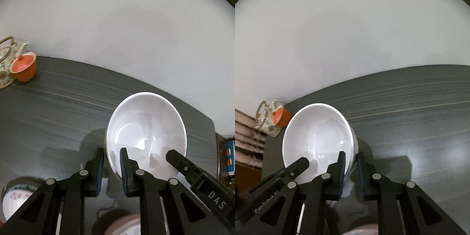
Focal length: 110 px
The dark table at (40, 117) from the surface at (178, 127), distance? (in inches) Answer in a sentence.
The surface at (178, 127) lies at a distance from the dark table at (40, 117) of about 11.3 inches.

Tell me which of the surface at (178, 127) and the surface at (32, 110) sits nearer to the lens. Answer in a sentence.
Measured from the camera, the closer of the surface at (178, 127) and the surface at (32, 110) is the surface at (178, 127).

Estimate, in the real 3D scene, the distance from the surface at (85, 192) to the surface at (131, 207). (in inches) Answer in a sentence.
The actual distance between the surface at (85, 192) and the surface at (131, 207) is close to 9.1 inches.

